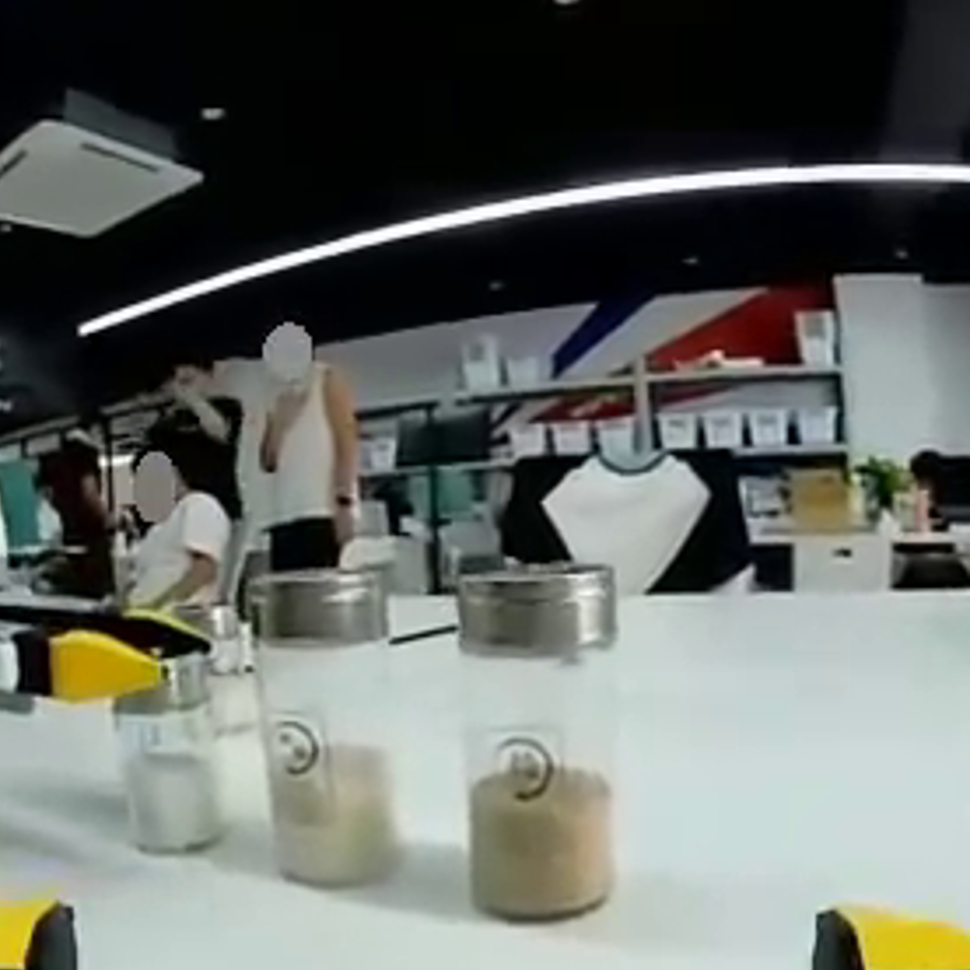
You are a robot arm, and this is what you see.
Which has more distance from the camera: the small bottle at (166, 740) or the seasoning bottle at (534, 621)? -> the small bottle
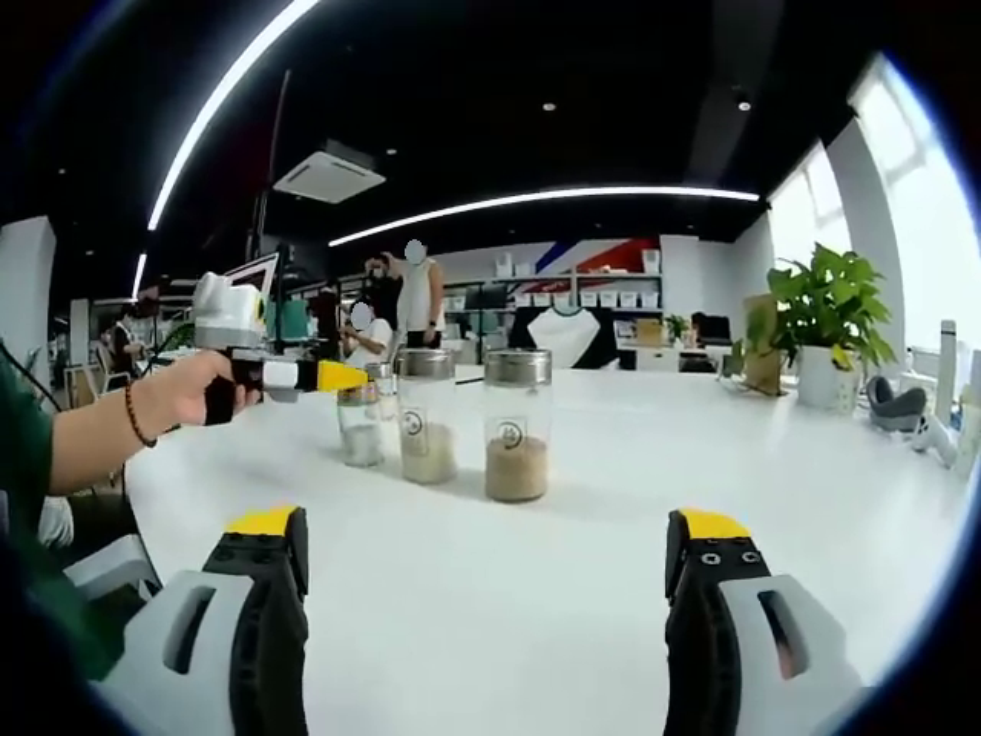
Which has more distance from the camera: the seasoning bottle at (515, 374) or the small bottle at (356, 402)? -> the small bottle
